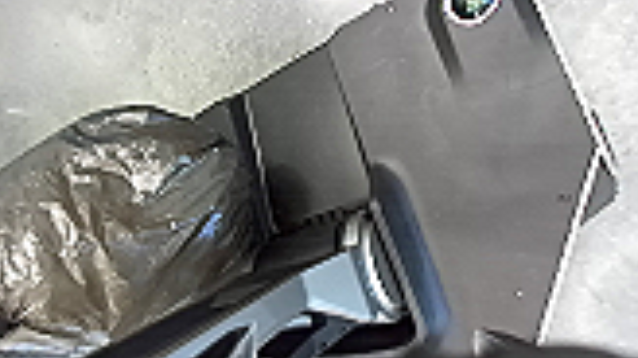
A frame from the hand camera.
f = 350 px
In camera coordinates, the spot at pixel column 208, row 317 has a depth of 24.9 cm.
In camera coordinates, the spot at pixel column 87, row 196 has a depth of 34.8 cm.
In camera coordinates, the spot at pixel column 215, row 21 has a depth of 83.8 cm.
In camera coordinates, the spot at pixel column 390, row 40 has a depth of 42.0 cm.
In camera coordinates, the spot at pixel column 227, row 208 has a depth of 39.1 cm.
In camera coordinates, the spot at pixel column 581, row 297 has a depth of 61.7 cm.
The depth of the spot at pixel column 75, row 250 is 33.6 cm.
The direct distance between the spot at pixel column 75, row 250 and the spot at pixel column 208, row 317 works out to 18.0 cm.
